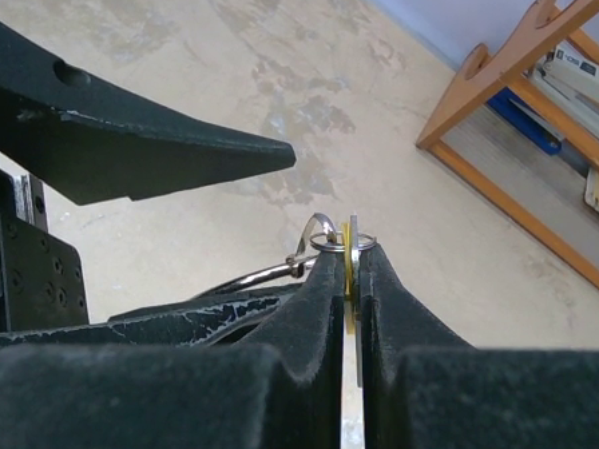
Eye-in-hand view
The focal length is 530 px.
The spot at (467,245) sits 22.7 inches from the camera.
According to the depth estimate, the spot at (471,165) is 23.4 inches from the camera.
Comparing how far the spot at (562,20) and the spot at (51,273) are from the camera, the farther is the spot at (562,20).
